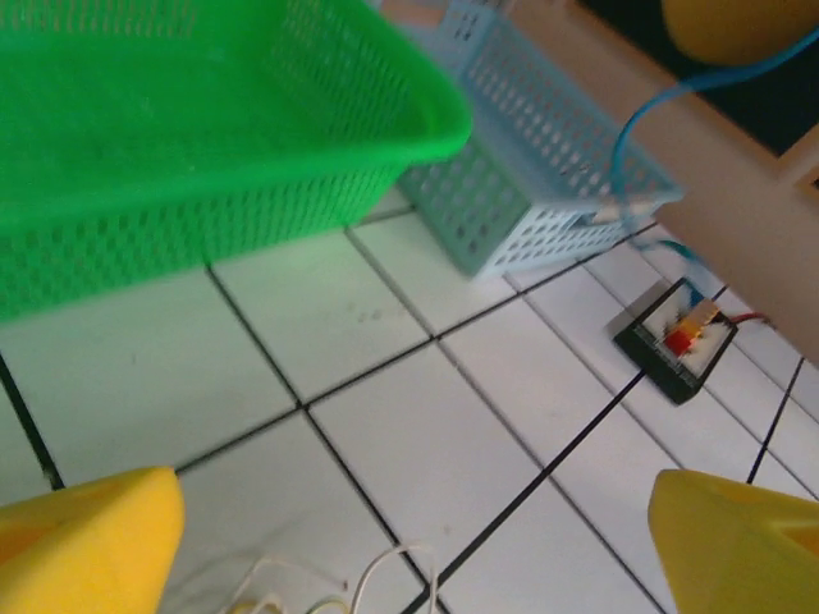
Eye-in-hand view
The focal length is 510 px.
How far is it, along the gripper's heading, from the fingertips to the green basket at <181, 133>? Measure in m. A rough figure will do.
0.27 m
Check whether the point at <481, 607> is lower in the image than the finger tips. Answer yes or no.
yes
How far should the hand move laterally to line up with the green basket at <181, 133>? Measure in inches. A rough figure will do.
6 in to the left
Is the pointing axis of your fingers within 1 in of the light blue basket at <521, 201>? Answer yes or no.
no
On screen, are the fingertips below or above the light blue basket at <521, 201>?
below
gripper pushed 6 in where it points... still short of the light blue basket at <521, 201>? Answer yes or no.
yes
